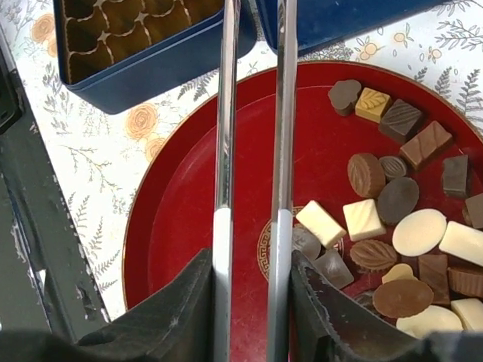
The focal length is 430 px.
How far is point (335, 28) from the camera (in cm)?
37.6
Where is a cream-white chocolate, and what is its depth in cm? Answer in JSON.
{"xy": [475, 246], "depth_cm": 28.2}
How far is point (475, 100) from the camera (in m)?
0.322
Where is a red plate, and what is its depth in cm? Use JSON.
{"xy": [169, 231], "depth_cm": 38.9}
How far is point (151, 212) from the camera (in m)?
0.393
